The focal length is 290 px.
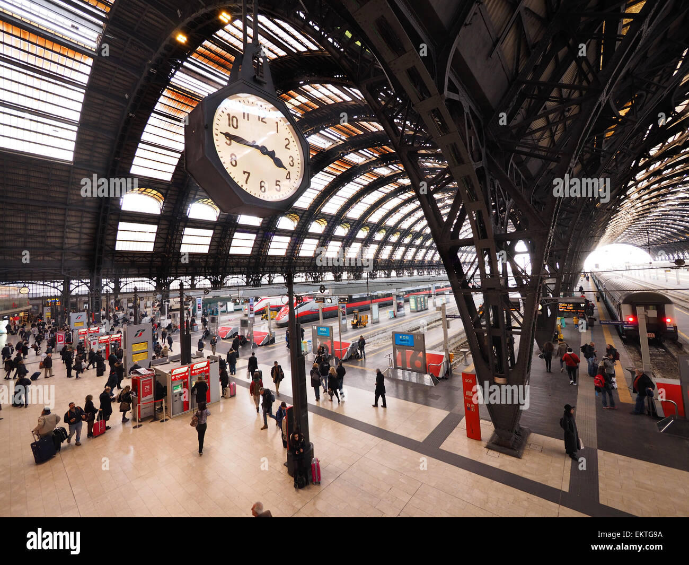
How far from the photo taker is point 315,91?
20438mm

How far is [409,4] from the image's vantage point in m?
4.25

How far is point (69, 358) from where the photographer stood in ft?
49.8

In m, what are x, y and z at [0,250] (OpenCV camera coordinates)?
(-28.92, -2.72, 24.22)

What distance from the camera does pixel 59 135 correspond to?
20.3m

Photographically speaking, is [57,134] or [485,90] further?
[57,134]

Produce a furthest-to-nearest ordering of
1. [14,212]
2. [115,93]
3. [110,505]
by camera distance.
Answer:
1. [14,212]
2. [115,93]
3. [110,505]

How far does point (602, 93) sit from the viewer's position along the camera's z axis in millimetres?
5816

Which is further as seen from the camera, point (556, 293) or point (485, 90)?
point (556, 293)

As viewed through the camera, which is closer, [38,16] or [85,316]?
[38,16]

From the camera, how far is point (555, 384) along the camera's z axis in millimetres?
11773

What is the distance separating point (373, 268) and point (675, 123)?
42.5 metres

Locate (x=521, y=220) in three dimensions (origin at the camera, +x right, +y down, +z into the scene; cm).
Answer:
(570, -200, 929)

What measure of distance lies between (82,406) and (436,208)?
579 inches

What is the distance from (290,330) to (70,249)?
31.5 m

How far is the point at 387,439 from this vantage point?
820cm

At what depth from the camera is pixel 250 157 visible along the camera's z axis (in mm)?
2215

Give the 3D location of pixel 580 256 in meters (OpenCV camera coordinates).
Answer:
(32.91, -3.62, 40.19)

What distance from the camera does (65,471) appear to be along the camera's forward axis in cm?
719

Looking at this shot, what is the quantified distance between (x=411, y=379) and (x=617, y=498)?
310 inches

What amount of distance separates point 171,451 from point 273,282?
34797 mm

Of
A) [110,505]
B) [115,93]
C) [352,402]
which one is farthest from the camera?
[115,93]

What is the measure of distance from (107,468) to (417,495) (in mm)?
7535
